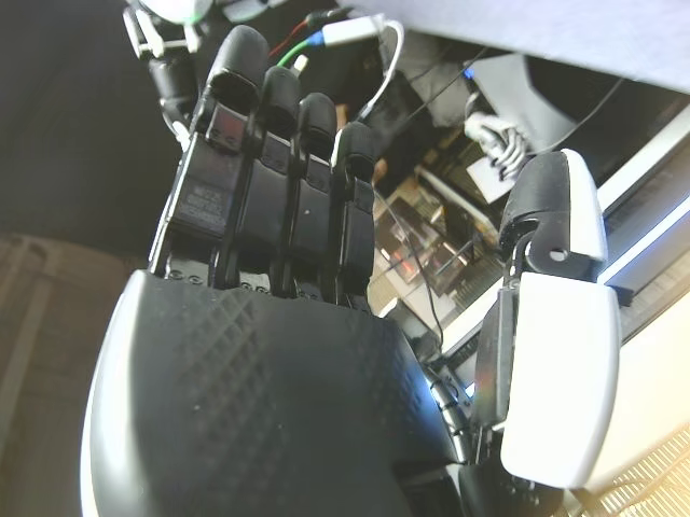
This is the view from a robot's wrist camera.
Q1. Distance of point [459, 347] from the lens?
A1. It's 53.1 centimetres away.

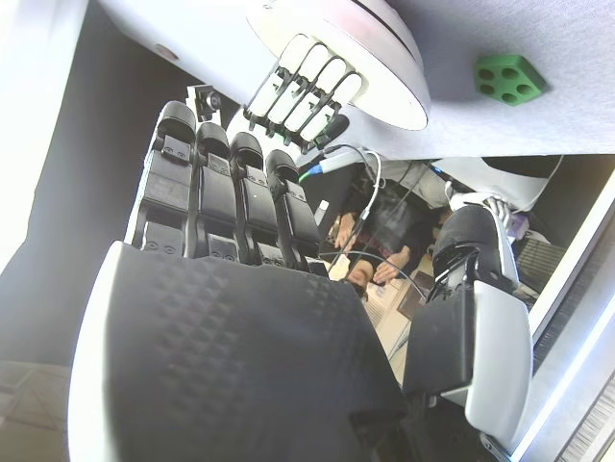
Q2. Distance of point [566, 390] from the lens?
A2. It's 38.9 centimetres away.

